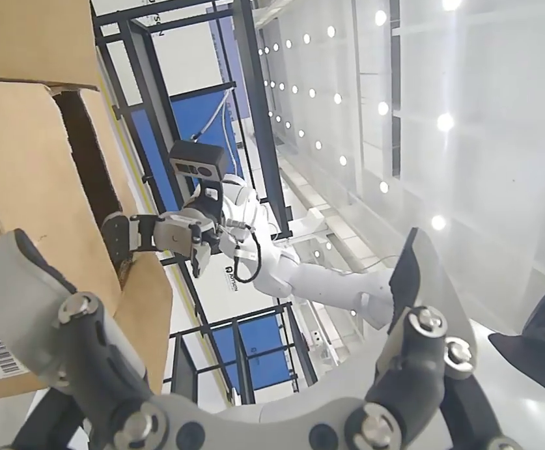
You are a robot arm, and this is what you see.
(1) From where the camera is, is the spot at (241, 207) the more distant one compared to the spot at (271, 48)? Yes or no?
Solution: No
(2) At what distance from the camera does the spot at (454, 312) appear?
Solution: Approx. 0.09 m
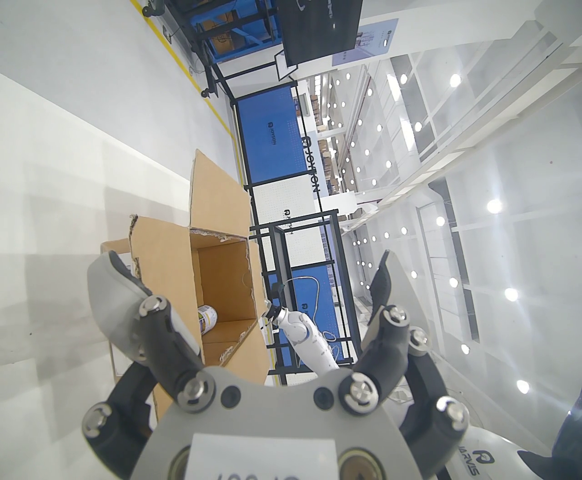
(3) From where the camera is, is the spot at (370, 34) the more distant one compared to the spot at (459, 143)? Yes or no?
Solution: No
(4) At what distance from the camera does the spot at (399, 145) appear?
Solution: Approx. 4.54 m
